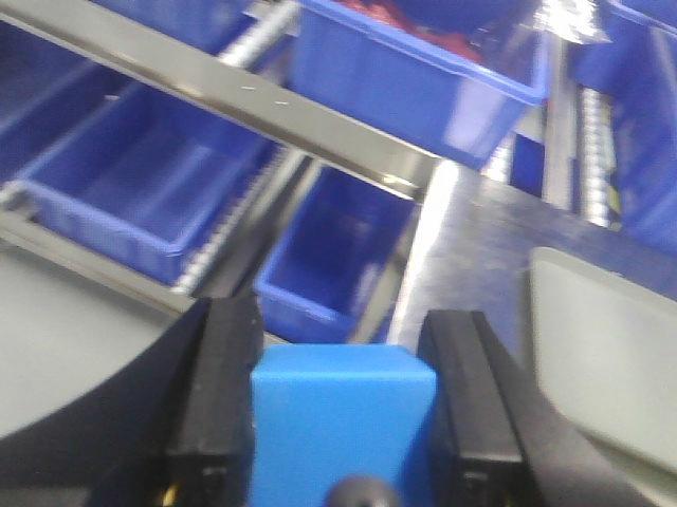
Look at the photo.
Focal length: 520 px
Q1. which one is more distant the white roller track at (216, 239) or the blue block at (341, 424)
A1. the white roller track

Q2. Is the point at (490, 116) more distant from the camera than 1.5 m?
A2. nope

Q3. The point at (152, 282): how much farther than the point at (481, 205)?
A3. 0.391 m

Q4. What distance separates the point at (409, 299) from the camera?
A4. 0.505 m

Q5. Tell me the distance from the viewpoint to the point at (453, 79).
A5. 0.665 m

Q6. Which has the larger distance to the camera, the point at (223, 379) or the point at (125, 183)?
A6. the point at (125, 183)

Q7. How far are the white roller track at (216, 239) and the blue block at (341, 424) from each other?
A7. 1.070 m

